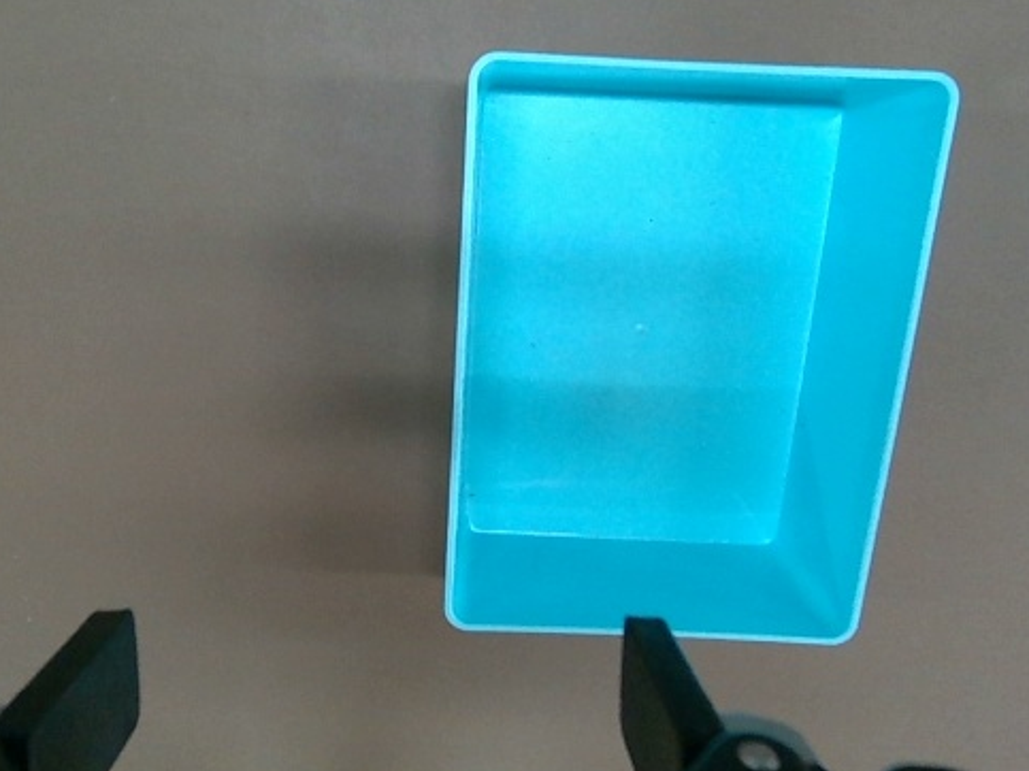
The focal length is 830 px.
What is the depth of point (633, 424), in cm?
54.3
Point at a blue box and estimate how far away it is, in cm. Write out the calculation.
Pixel: (695, 248)
Endpoints: (459, 339), (908, 360)
Size in pixels = √((908 − 459)² + (360 − 339)²) = 449 px
Real size ≈ 25.5 cm
Distance = focal length × real size / size in pixels = 830 × 25.5 / 449 = 47.1 cm
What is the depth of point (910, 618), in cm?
57.6
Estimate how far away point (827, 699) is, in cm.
59.2
